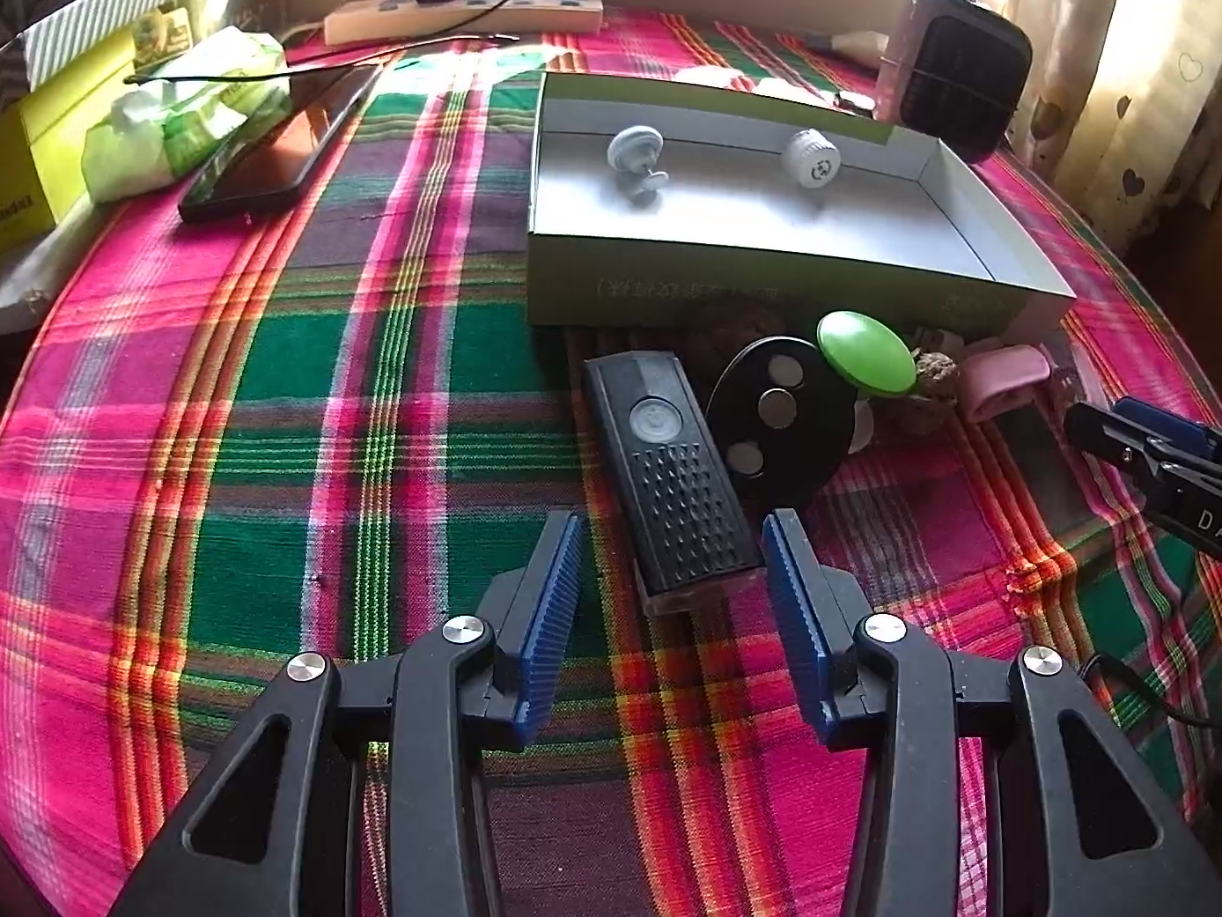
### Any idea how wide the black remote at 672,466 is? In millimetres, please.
25

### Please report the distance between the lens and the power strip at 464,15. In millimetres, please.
356

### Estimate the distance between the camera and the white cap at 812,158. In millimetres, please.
250

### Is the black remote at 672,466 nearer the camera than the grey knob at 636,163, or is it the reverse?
black remote

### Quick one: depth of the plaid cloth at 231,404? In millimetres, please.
128

